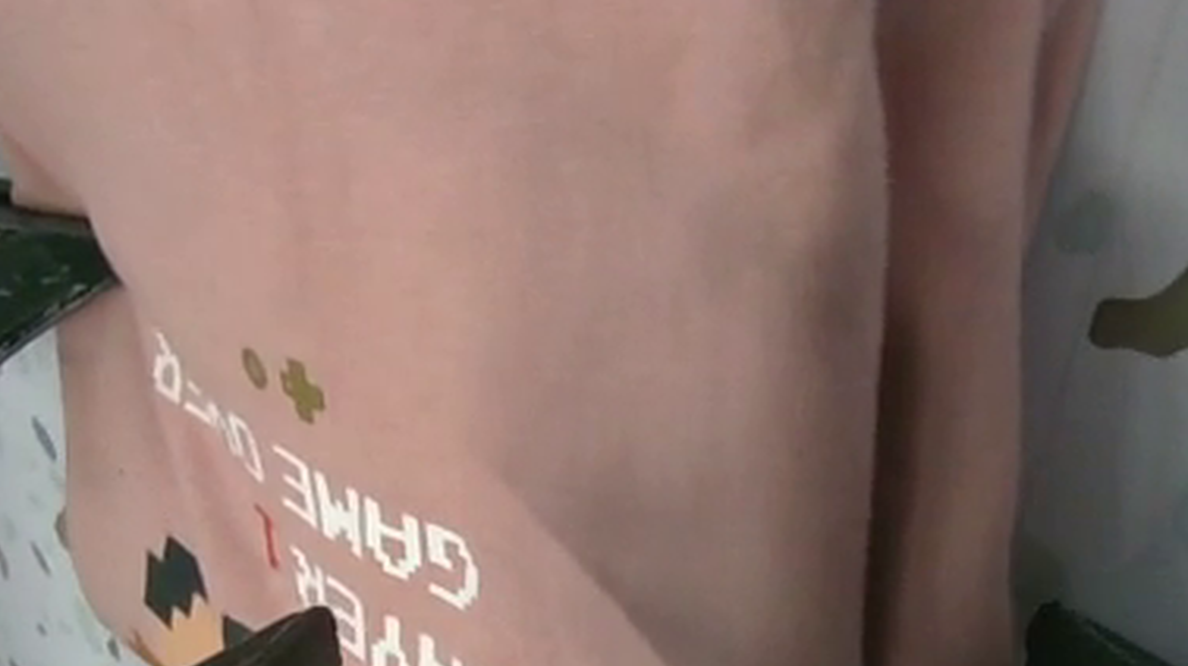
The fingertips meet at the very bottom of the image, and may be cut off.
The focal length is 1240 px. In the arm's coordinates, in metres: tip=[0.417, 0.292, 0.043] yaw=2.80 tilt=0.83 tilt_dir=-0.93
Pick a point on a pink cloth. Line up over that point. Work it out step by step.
Pink cloth: at (476, 73)
Spot straight below the gripper: (684, 635)
Error right in the picture ≈ -0.031 m
Error up in the picture ≈ 0.062 m
Picture right, in the arm's axes = (cos(yaw), sin(yaw)) = (cos(2.80), sin(2.80)) = (-0.942, 0.335)
Picture up, in the arm's axes = (-sin(yaw), cos(yaw)) = (-0.335, -0.942)
Move = error right × picture right + error up × picture up = -0.031 × (-0.942, 0.335) + 0.062 × (-0.335, -0.942) = (0.008, -0.069) m
New position = tip + move = (0.417, 0.292) + (0.008, -0.069) = (0.425, 0.223) m
Distance to move = √(0.008² + (-0.069)²) = 0.069 m
Lined up before moving (within 0.02 m)? 0.069 ≥ 0.02, so no
